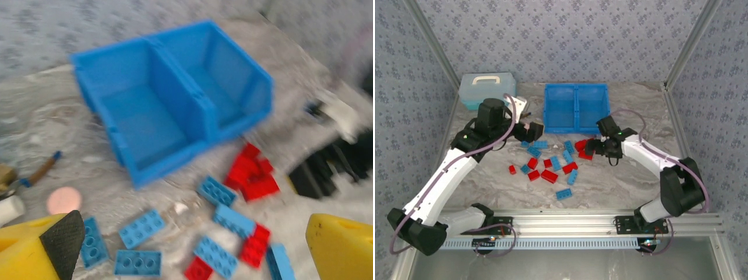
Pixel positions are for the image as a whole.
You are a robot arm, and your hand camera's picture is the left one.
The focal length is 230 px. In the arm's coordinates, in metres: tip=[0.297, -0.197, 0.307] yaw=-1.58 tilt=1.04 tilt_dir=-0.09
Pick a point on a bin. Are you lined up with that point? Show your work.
Bin: pixel (180, 94)
Where the gripper would land if it went straight down: (163, 274)
Error right in the picture: about 0.008 m
Error up in the picture: about 0.269 m
Picture right, in the arm's axes = (cos(yaw), sin(yaw)) = (cos(-1.58), sin(-1.58)) = (-0.009, -1.000)
Picture up, in the arm's axes = (-sin(yaw), cos(yaw)) = (1.000, -0.009)
Move = error right * picture right + error up * picture up = 0.008 * (-0.009, -1.000) + 0.269 * (1.000, -0.009) = (0.269, -0.010) m
New position = tip + move = (0.297, -0.197) + (0.269, -0.010) = (0.566, -0.207) m
Distance to move = sqrt(0.269^2 + (-0.010)^2) = 0.269 m
Lined up (within 0.02 m)? 0.269 >= 0.02, so no
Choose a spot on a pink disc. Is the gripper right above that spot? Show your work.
Pink disc: pixel (63, 199)
Where the gripper would land if it went straight down: (163, 274)
Error right in the picture: about -0.161 m
Error up in the picture: about 0.095 m
Picture right, in the arm's axes = (cos(yaw), sin(yaw)) = (cos(-1.58), sin(-1.58)) = (-0.009, -1.000)
Picture up, in the arm's axes = (-sin(yaw), cos(yaw)) = (1.000, -0.009)
Move = error right * picture right + error up * picture up = -0.161 * (-0.009, -1.000) + 0.095 * (1.000, -0.009) = (0.096, 0.160) m
New position = tip + move = (0.297, -0.197) + (0.096, 0.160) = (0.393, -0.037) m
Distance to move = sqrt(0.096^2 + 0.160^2) = 0.187 m
Lined up (within 0.02 m)? 0.187 >= 0.02, so no
